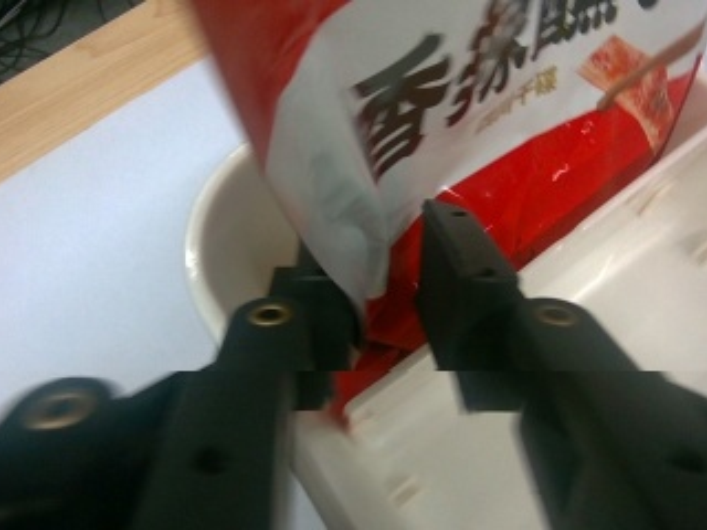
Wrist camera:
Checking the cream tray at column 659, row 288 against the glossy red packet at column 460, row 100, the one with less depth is the glossy red packet.
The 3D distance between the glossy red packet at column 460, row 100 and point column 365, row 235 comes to 0.028 m.
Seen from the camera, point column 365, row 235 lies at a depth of 0.081 m.
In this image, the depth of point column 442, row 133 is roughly 0.085 m.
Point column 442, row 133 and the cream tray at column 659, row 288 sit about 0.121 m from each other.
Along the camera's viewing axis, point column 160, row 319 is 0.184 m out.
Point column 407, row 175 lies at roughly 0.085 m from the camera.
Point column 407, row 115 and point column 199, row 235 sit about 0.041 m from each other.
